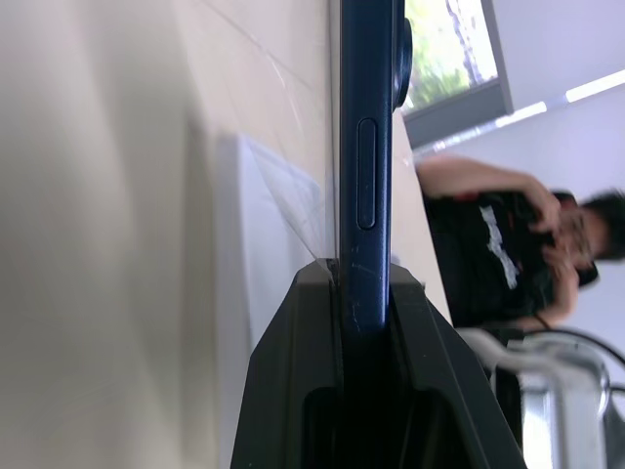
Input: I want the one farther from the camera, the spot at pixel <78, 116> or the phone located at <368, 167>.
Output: spot at pixel <78, 116>
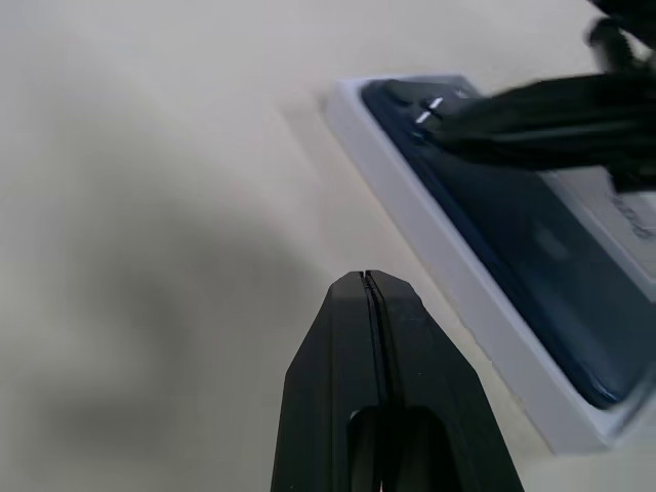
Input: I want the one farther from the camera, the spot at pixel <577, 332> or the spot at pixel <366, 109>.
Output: spot at pixel <366, 109>
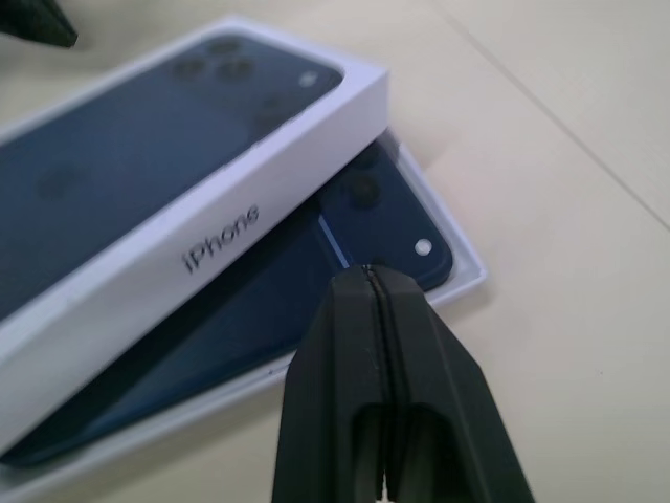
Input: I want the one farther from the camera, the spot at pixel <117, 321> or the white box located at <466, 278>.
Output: white box located at <466, 278>
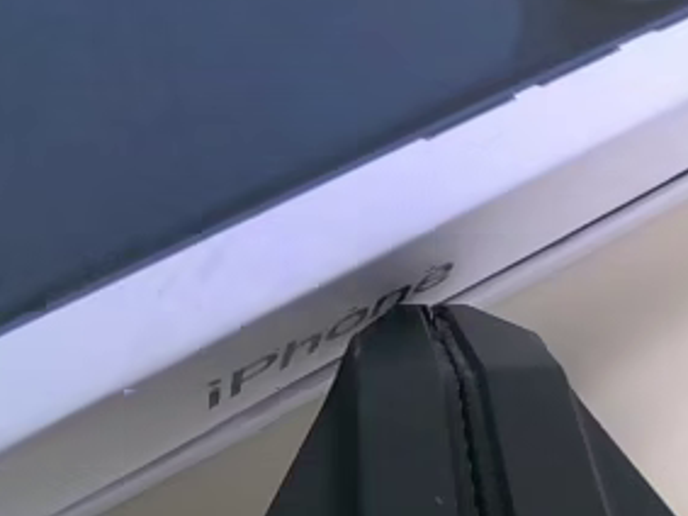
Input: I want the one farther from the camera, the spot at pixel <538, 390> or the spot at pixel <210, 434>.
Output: spot at pixel <210, 434>
